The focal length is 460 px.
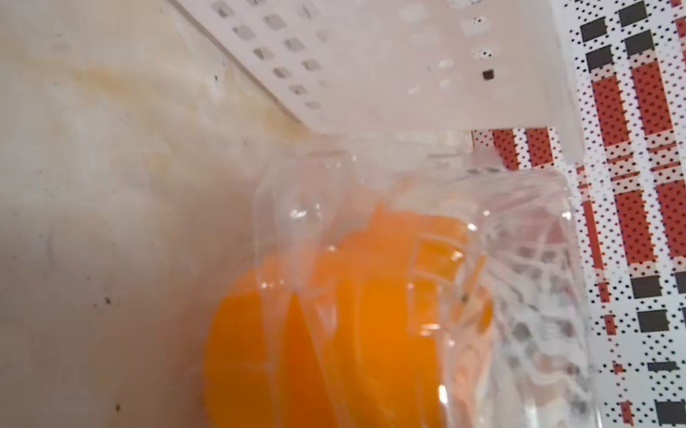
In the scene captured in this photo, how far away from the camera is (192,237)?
0.472 feet

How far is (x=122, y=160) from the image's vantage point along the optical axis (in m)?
0.126

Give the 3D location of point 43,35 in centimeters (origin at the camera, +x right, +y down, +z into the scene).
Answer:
(-7.6, -4.2, 11.4)

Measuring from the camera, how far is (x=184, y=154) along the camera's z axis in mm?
148

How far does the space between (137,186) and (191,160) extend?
0.96 inches

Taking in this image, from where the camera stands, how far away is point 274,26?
0.521 feet

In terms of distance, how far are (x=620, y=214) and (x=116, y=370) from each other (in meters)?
0.509

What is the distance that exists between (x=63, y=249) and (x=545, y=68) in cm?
15.3

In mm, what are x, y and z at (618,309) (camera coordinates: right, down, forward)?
(268, 92, 481)

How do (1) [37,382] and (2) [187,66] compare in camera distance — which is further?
(2) [187,66]

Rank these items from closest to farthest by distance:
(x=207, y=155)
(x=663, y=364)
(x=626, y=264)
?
(x=207, y=155)
(x=663, y=364)
(x=626, y=264)

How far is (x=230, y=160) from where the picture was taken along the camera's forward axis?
0.168m

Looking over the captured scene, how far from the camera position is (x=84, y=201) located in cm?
11.4

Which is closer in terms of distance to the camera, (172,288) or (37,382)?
(37,382)

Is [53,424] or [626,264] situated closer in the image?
[53,424]

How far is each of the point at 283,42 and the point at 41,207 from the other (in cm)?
9.7

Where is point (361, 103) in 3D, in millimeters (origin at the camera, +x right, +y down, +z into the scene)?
(6, -41, 197)

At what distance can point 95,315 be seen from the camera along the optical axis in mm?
109

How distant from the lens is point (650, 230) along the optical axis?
1.581 ft

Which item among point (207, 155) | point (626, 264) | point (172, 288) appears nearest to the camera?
point (172, 288)

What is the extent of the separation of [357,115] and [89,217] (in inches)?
4.83

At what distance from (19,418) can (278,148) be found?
0.135 m

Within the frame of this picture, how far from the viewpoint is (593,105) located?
1.729ft
